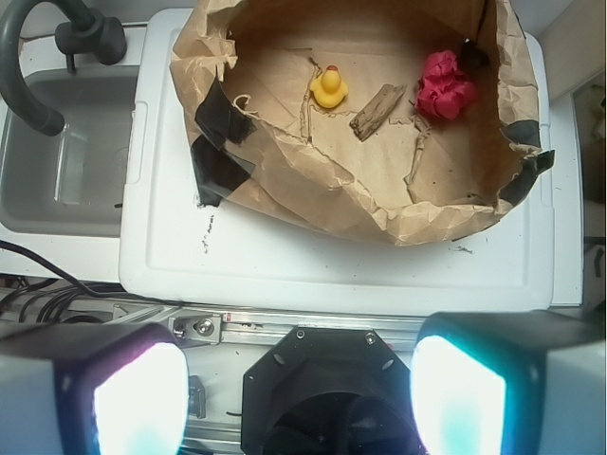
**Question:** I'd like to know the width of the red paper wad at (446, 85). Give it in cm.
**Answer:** 4.8

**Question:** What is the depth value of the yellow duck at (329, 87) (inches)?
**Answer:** 11.0

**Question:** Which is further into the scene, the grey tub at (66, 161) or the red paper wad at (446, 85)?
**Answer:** grey tub

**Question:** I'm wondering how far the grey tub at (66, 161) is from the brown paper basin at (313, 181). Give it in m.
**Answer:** 0.332

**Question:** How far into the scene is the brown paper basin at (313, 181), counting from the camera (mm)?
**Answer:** 172

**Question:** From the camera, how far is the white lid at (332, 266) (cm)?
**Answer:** 28.6

